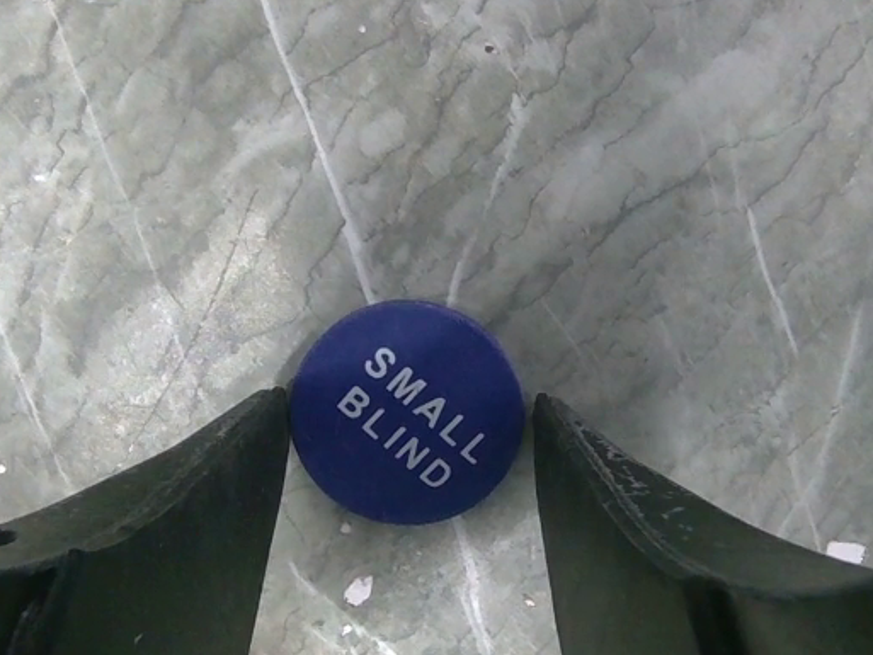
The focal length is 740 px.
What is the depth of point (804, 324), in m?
0.15
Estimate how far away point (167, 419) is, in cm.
15.5
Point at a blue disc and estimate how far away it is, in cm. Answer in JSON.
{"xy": [407, 404], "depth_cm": 14.7}
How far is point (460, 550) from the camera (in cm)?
16.1
